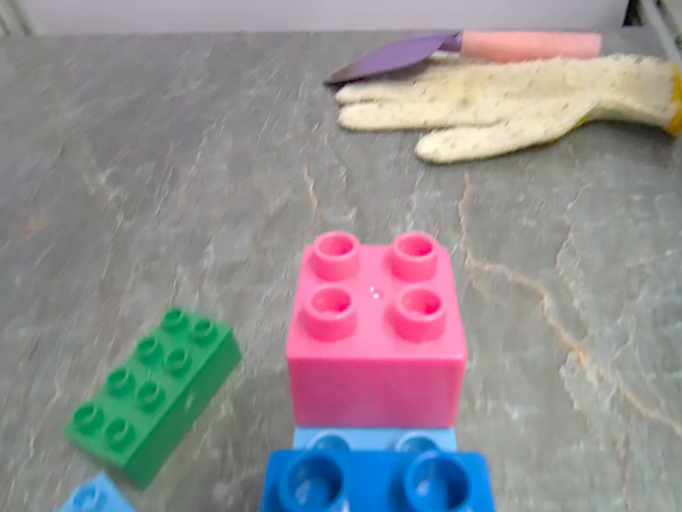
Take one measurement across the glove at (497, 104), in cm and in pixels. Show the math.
True size: about 22.6 cm
Opposite edges: (340, 123), (680, 82)
Size in the image = sqrt((680 - 340)^2 + (123 - 82)^2) = 342 px
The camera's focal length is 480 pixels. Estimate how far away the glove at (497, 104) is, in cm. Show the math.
Depth = focal length * true size / size in the image = 480 * 22.6 / 342 = 31.7 cm
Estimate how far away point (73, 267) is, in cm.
27.2
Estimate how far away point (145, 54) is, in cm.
49.1
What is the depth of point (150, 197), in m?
0.312
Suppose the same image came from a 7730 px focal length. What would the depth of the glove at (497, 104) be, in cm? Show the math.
Depth = focal length * true size / size in the image = 7730 * 22.6 / 342 = 510.8 cm
